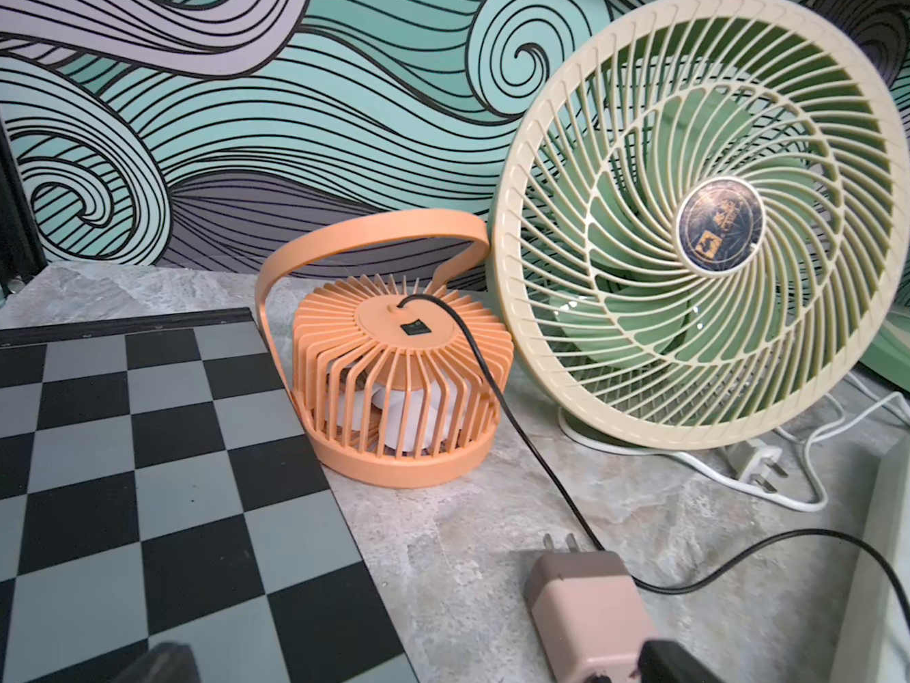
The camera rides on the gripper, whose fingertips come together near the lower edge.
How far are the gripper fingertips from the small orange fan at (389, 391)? about 13.5 cm
